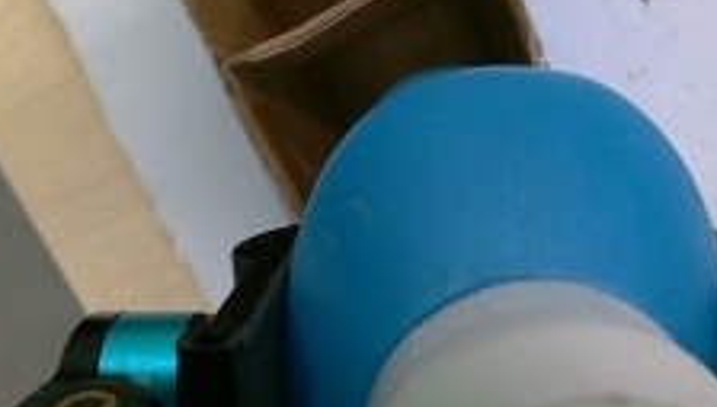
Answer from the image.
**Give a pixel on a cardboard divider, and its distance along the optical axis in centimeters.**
(356, 14), 24.4 centimetres

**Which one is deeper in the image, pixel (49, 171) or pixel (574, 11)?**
pixel (49, 171)

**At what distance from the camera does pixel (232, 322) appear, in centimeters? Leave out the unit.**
8.4

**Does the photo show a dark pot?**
No

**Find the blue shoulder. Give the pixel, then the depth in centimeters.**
(510, 216), 8.0 centimetres

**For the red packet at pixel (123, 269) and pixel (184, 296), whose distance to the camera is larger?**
Not in the image

